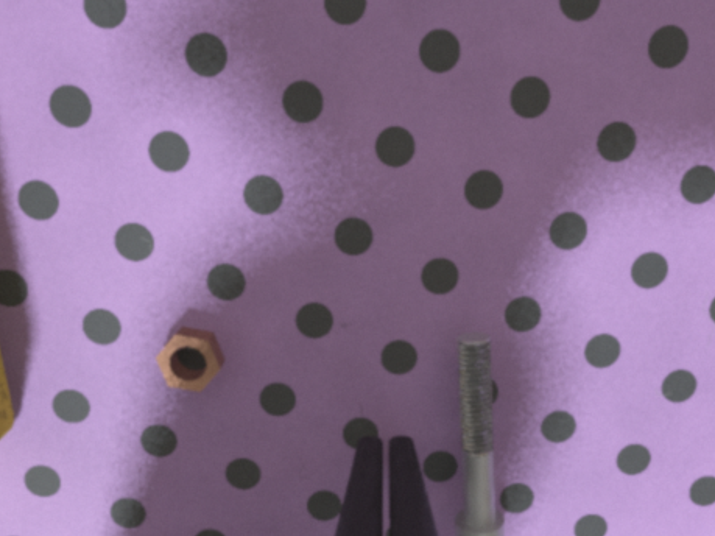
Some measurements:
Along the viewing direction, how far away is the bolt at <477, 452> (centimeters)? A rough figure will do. About 13 centimeters.
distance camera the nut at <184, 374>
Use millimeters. About 127 millimeters.
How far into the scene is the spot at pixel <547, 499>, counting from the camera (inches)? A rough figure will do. About 5 inches.
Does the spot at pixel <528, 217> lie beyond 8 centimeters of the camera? Yes.
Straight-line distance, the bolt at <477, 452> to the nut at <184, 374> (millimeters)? About 54 millimeters.
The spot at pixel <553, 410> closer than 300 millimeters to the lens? Yes.
